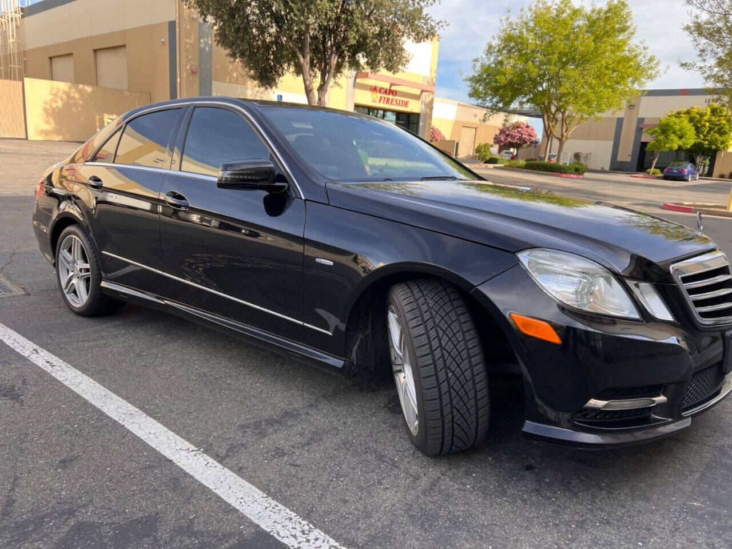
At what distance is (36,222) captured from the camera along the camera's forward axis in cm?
465

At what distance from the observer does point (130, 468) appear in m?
2.33

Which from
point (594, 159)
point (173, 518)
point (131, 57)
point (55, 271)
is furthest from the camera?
point (594, 159)

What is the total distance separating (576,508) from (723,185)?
39661 millimetres

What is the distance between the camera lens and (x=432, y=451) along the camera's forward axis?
7.79 feet

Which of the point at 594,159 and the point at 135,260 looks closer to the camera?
the point at 135,260

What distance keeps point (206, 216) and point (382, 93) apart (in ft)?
106

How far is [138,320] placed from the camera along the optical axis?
4184 millimetres

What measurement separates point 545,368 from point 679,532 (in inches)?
30.0

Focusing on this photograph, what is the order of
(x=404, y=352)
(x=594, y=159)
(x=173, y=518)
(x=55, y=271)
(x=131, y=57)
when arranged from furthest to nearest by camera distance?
1. (x=594, y=159)
2. (x=131, y=57)
3. (x=55, y=271)
4. (x=404, y=352)
5. (x=173, y=518)

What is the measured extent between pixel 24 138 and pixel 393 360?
1210 inches

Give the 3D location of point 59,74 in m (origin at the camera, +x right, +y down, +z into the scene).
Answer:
(-18.85, -12.31, 34.38)

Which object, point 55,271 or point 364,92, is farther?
point 364,92

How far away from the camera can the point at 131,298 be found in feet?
12.2

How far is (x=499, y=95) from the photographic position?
104ft

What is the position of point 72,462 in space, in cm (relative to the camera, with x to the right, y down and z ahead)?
(-124, 80, 236)

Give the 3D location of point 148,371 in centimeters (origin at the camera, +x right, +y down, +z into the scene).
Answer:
(-128, 57, 329)

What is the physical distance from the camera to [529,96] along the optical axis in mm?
31531

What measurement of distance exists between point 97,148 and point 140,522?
3.04 meters

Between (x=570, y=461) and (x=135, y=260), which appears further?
(x=135, y=260)

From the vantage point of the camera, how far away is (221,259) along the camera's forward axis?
3.06 metres

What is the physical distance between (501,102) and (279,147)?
105ft

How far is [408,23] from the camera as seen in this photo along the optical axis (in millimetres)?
19609
